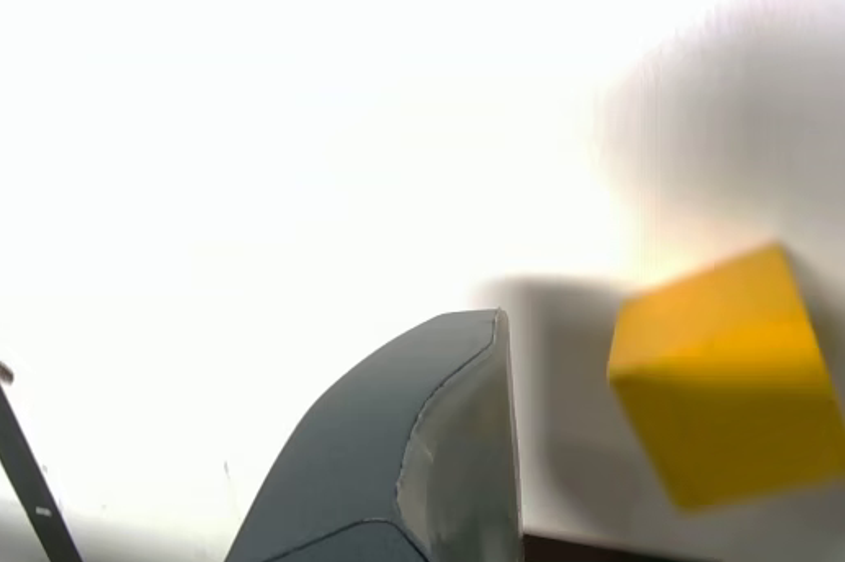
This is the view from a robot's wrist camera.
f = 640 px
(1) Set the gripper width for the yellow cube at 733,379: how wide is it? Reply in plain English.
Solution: About 4.0 centimetres across.
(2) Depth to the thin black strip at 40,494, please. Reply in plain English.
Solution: Roughly 27.0 centimetres.
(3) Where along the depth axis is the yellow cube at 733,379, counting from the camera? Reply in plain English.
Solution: Estimated at 12.9 centimetres.
